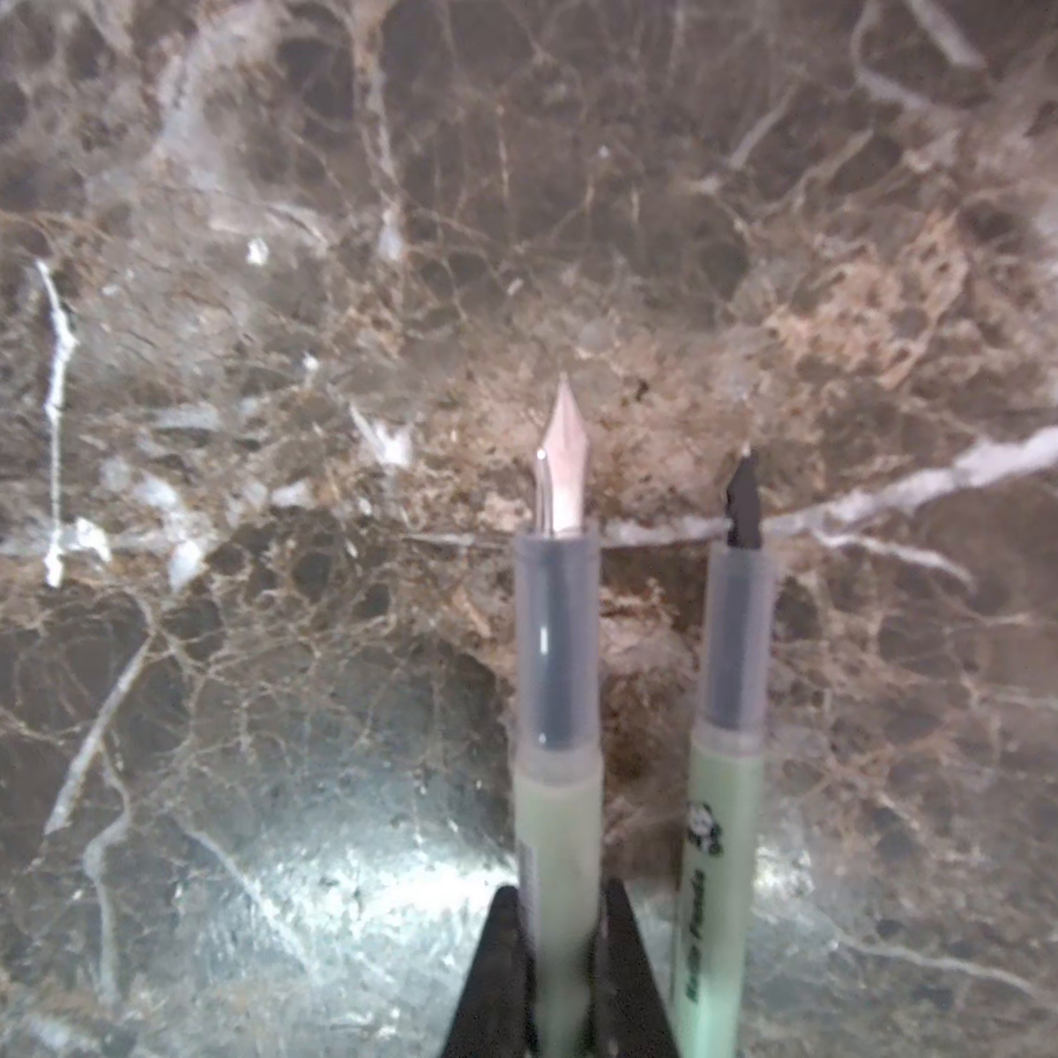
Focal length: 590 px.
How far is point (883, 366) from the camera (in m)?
0.10
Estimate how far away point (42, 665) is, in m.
0.12
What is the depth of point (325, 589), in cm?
10.8
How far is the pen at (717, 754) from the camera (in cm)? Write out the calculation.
True size ≈ 1.1 cm
Edges: (690, 752), (763, 759)
Size in the image = √((763 - 690)² + (759 - 752)²) = 73 px
Distance = focal length · true size / size in the image = 590 · 1.1 / 73 = 8.9 cm
